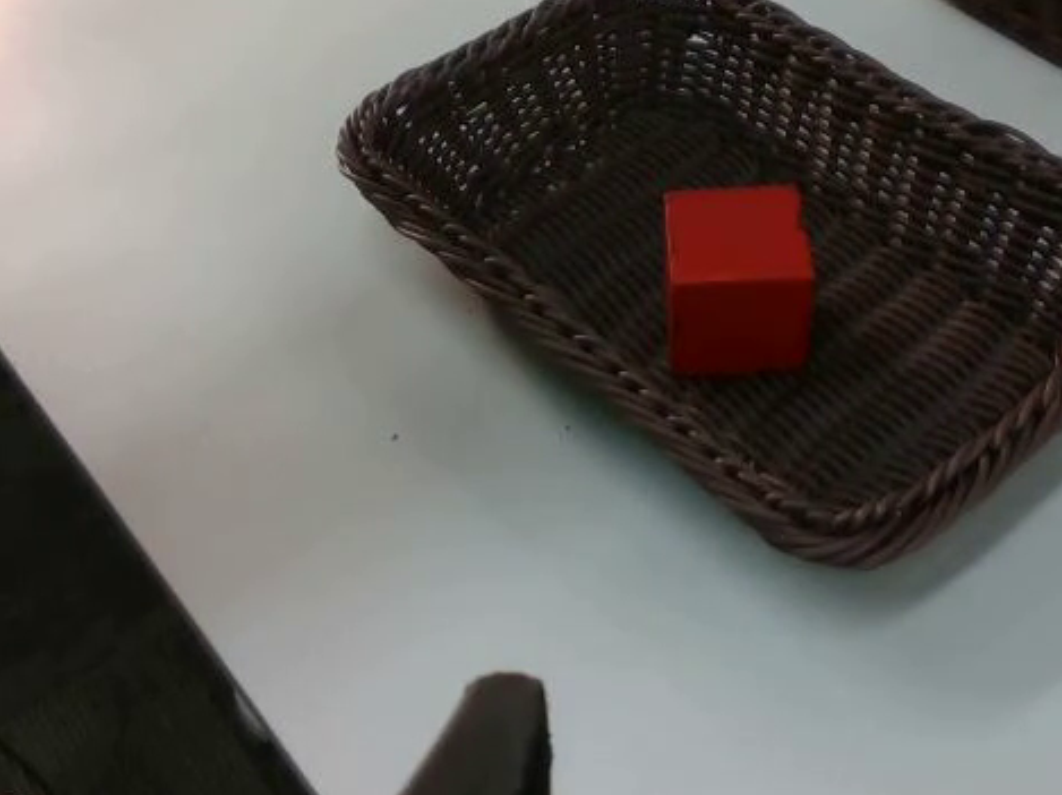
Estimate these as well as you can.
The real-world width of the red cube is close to 5.1 cm.
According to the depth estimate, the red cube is 47.4 cm from the camera.
